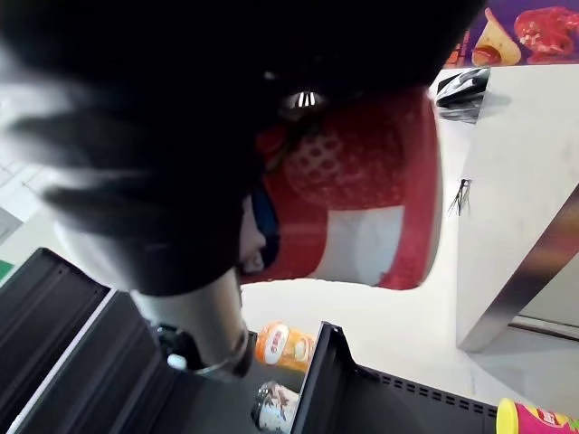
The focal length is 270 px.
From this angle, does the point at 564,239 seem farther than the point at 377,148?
Yes

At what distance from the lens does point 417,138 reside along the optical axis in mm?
74

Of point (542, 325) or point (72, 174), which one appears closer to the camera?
point (72, 174)

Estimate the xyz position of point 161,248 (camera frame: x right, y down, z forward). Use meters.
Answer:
(-0.028, 0.005, 0.064)

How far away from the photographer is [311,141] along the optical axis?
7.8cm

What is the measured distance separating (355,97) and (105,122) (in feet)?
0.194

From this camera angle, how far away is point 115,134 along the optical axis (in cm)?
4.9

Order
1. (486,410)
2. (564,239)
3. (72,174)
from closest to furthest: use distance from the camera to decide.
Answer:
(72,174) < (564,239) < (486,410)

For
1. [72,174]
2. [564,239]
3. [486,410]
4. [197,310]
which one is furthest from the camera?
[486,410]

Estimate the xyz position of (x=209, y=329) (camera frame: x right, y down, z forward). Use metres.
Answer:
(-0.021, 0.029, 0.078)

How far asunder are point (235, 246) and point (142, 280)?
0.024 metres

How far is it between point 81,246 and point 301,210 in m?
0.057

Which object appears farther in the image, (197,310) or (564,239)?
(564,239)

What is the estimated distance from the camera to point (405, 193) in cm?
8.0

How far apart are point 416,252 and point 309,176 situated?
0.040 meters

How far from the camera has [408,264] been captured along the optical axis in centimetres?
8.5

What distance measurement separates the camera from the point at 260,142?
8.1cm

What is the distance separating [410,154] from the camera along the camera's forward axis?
7.6 cm

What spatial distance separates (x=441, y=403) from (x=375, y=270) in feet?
1.954

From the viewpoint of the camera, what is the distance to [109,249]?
2.47 inches

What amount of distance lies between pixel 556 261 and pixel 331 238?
0.442m

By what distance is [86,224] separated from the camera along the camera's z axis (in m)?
0.059

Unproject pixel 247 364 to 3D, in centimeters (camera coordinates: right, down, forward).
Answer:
(-1.2, 4.8, 9.6)
